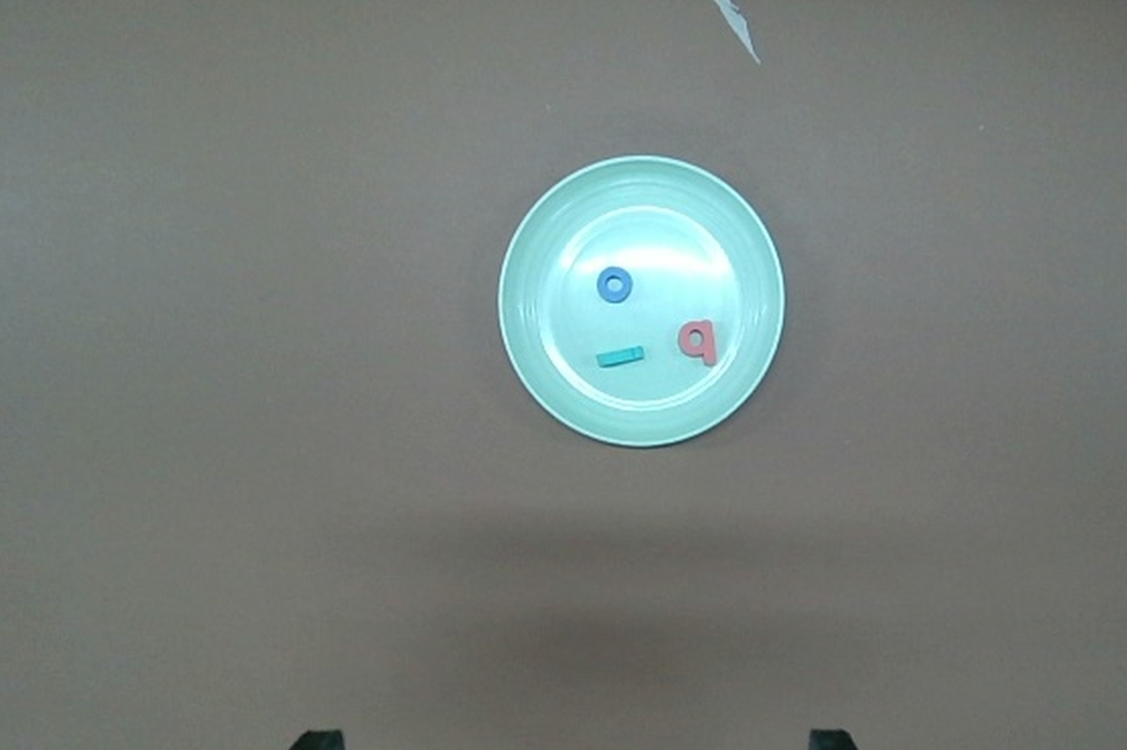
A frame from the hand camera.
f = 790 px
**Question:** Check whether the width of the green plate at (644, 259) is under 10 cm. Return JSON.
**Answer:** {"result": false}

